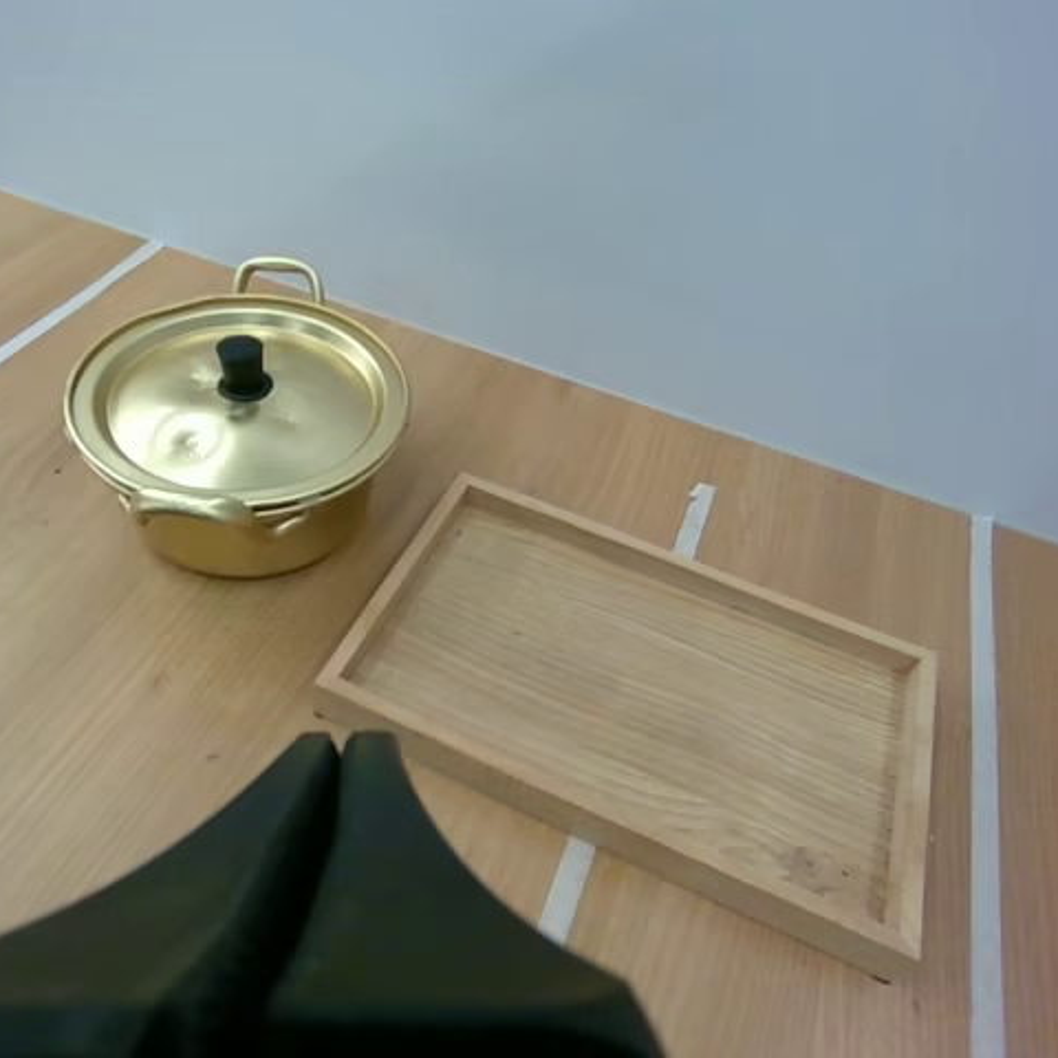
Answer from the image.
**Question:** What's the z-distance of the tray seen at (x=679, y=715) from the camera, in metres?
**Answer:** 0.398

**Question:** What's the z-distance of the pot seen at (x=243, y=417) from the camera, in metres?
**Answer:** 0.414

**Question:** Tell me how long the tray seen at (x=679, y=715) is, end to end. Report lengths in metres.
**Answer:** 0.258

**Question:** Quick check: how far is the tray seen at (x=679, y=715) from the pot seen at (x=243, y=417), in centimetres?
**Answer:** 25.1

